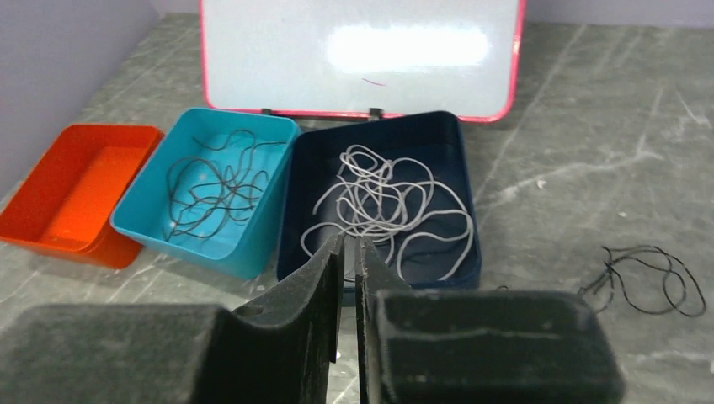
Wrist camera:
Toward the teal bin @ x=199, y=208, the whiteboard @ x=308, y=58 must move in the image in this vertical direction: down.
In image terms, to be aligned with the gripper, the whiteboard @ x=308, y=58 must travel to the right.
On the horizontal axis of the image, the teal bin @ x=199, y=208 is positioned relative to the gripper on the left.
